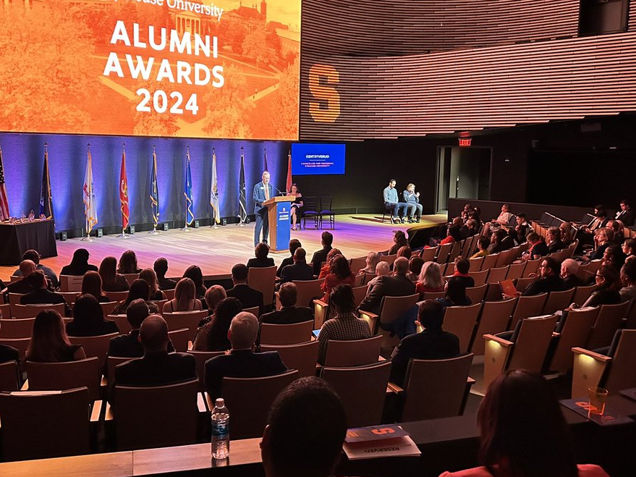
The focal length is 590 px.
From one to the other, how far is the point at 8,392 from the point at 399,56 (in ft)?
52.8

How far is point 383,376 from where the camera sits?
11.6 ft

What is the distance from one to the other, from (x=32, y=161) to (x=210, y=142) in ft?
16.0

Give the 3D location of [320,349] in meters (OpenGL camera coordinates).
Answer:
(0.01, -0.79, -4.27)

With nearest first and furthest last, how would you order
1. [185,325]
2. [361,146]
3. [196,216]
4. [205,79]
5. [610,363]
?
[610,363], [185,325], [205,79], [196,216], [361,146]

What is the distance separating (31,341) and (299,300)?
3905 mm

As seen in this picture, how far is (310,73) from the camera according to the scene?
54.0 feet

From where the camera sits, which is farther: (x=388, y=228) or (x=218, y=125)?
(x=388, y=228)

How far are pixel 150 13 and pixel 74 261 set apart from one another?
22.6 ft

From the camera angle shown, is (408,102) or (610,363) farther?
(408,102)

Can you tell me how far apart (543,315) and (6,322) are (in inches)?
180

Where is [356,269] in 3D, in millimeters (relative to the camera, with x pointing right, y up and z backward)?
(591, -480, -9320)

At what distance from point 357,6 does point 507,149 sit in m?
6.10

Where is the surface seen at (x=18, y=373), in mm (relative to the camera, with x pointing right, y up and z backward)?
(-1800, -808, -3527)

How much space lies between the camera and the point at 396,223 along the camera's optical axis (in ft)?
58.4

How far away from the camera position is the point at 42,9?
34.1 feet

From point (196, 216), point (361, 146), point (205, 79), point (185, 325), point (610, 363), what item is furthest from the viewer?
point (361, 146)

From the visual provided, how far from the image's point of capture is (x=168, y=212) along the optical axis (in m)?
15.6

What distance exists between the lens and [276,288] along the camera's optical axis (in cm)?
804

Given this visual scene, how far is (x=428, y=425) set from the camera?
8.37ft

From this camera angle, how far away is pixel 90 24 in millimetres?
11059

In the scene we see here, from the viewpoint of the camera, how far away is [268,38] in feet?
46.7

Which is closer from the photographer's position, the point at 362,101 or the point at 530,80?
the point at 530,80
